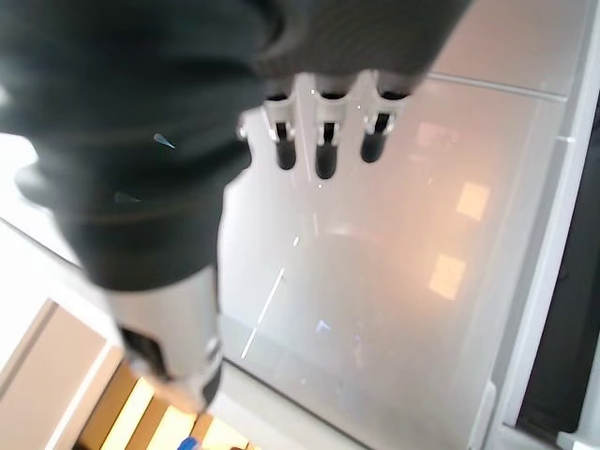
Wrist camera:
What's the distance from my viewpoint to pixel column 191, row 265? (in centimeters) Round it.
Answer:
It's 7cm away.
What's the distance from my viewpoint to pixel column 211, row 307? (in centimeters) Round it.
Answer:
It's 9cm away.
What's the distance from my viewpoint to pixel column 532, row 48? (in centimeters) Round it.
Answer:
It's 37cm away.
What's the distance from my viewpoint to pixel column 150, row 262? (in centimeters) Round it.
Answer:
It's 7cm away.
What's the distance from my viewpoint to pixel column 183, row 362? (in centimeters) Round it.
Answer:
It's 9cm away.
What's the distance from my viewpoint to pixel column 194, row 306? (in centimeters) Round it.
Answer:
It's 8cm away.
